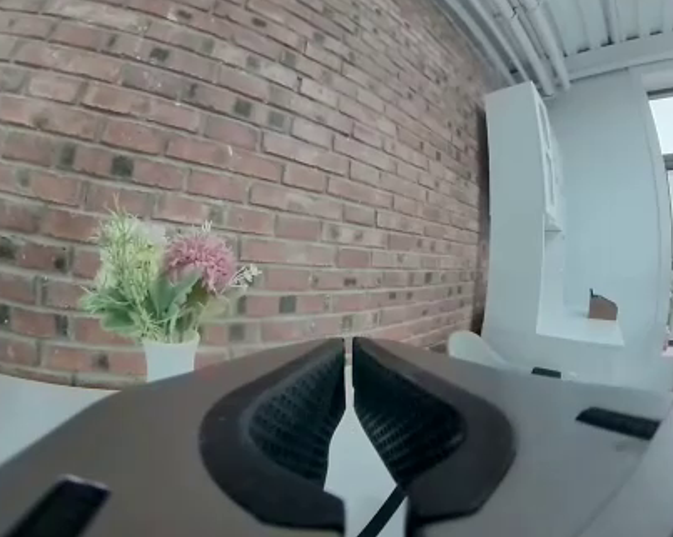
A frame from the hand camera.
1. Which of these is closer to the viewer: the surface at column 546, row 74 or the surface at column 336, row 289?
surface at column 336, row 289
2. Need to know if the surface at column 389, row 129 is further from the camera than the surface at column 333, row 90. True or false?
True
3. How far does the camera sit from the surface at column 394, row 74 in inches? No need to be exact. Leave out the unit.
29
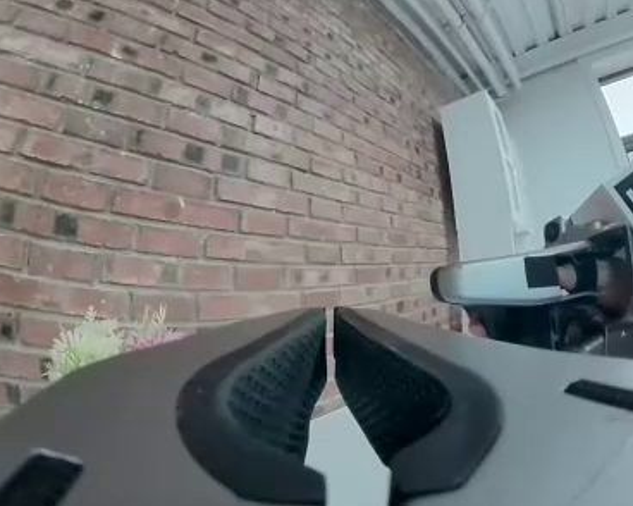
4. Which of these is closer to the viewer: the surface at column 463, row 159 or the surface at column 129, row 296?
surface at column 129, row 296
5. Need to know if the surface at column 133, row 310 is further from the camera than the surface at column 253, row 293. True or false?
False
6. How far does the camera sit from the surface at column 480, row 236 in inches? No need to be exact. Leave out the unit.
44
